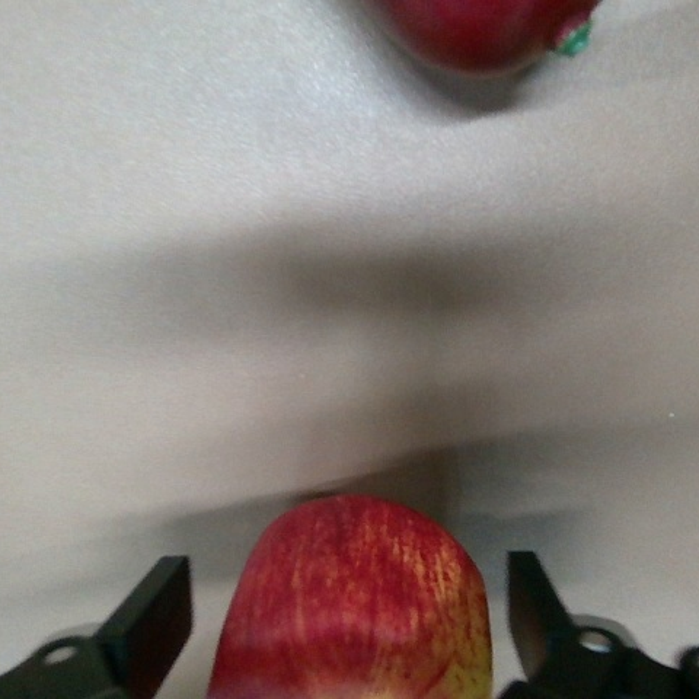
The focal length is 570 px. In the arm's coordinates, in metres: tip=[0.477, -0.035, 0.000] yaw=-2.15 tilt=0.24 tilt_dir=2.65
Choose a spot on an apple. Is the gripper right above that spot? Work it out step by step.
Apple: pixel (356, 605)
Where the gripper would land: (353, 548)
Gap right in the image: about 0.003 m
Gap up in the image: about 0.025 m (measured parallel to the ground, though from here the point appears below the landing spot)
Image right, in the arm's axes = (cos(yaw), sin(yaw)) = (cos(-2.15), sin(-2.15)) = (-0.547, -0.837)
Image up, in the arm's axes = (-sin(yaw), cos(yaw)) = (0.837, -0.547)
Move = gap right * image right + gap up * image up = 0.003 * (-0.547, -0.837) + 0.025 * (0.837, -0.547) = (0.019, -0.016) m
Goal = tip + move = (0.477, -0.035) + (0.019, -0.016) = (0.496, -0.051) m
Distance to move = sqrt(0.019^2 + (-0.016)^2) = 0.025 m
Lined up (within 0.02 m)? 0.025 >= 0.02, so no
